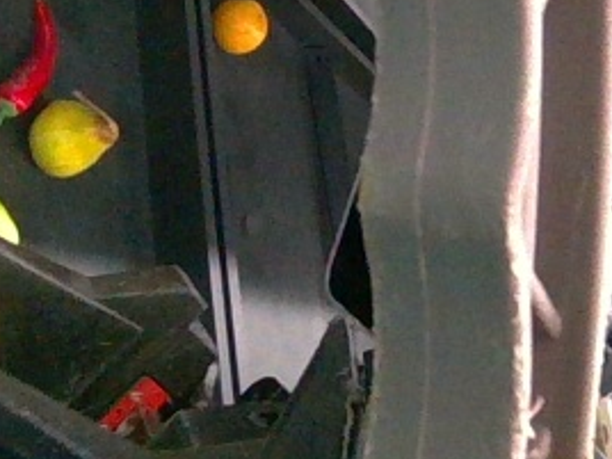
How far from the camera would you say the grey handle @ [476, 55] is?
5.7cm

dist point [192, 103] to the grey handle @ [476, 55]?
99.4cm

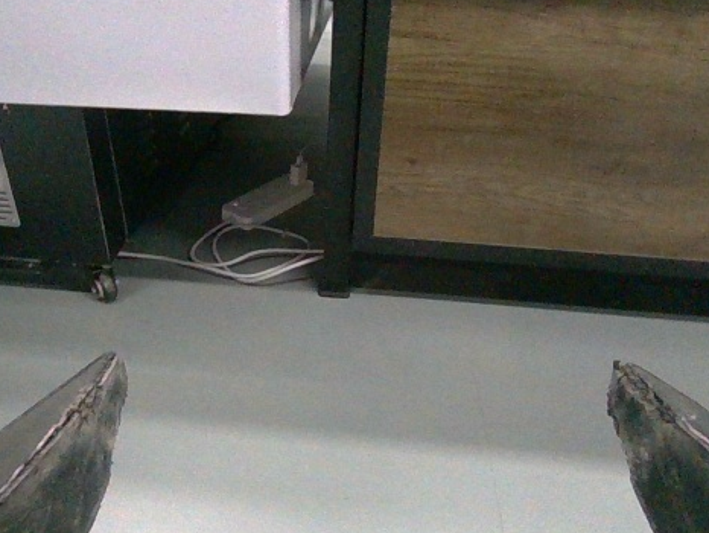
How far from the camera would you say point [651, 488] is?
9.3cm

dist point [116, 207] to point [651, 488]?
99.1cm

